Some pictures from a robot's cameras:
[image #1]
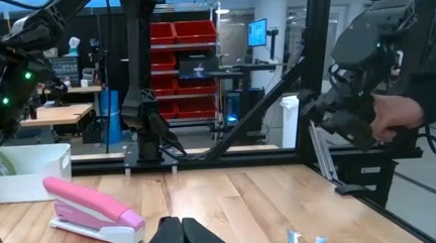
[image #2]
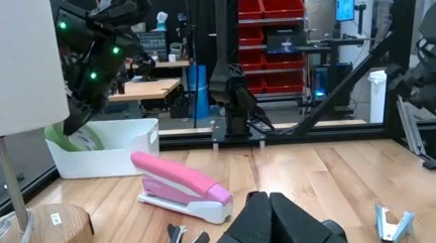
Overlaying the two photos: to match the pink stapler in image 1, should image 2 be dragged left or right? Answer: left
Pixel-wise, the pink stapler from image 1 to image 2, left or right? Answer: right
